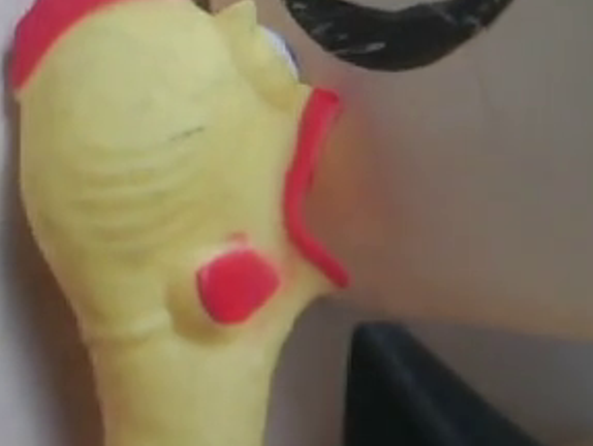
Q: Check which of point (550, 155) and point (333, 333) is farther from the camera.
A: point (333, 333)
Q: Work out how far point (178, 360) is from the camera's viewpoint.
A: 6.6 inches
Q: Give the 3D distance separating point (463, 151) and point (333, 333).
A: 3.2 inches
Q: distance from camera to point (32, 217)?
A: 6.6 inches
